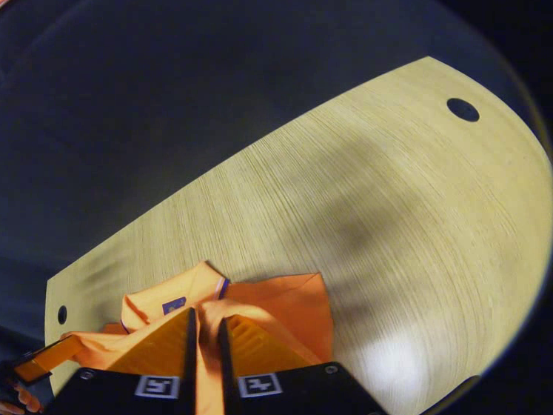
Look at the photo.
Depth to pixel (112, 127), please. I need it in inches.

~7.9 inches

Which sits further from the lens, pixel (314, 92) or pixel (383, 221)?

Pixel (314, 92)

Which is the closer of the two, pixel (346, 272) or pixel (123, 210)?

Pixel (346, 272)

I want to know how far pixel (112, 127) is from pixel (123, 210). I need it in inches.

~7.2 inches

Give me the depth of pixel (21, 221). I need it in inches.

~8.7 inches

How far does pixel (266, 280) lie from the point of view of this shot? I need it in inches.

~8.9 inches

